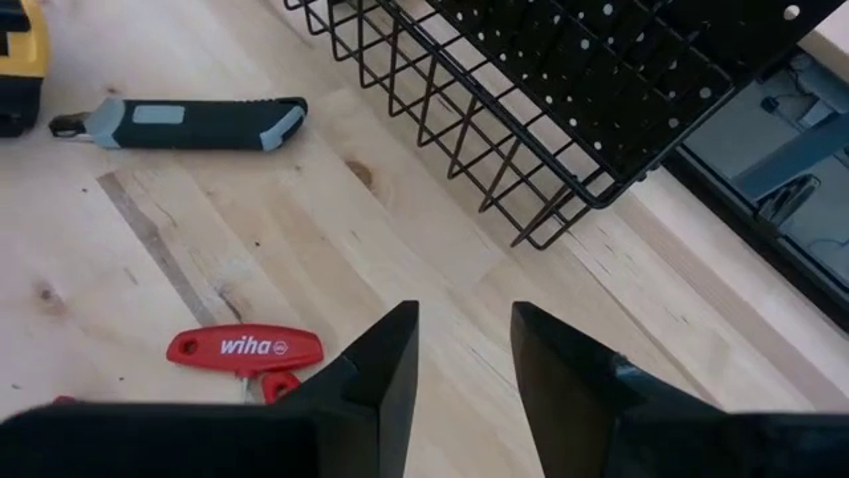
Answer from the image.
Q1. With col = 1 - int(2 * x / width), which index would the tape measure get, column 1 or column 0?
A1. column 1

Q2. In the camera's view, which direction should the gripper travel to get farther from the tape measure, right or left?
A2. right

